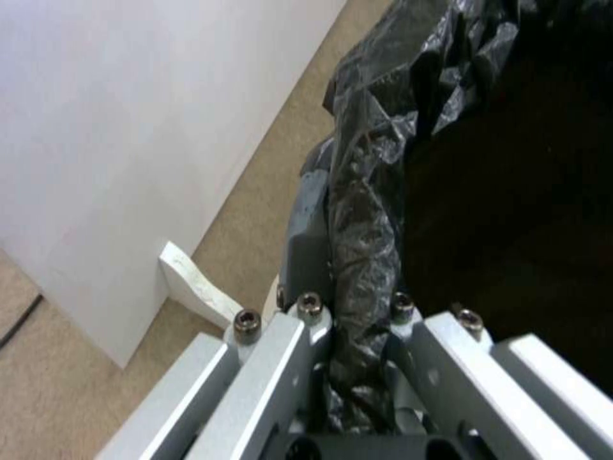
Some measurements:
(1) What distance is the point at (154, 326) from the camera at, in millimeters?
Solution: 485 mm
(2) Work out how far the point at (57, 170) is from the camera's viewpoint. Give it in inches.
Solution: 9.6 in
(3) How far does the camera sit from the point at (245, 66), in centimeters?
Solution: 48.0 cm
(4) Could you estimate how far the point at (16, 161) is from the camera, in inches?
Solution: 8.4 in
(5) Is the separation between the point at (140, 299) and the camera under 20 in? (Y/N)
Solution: Y
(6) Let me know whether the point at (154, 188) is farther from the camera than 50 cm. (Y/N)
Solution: N
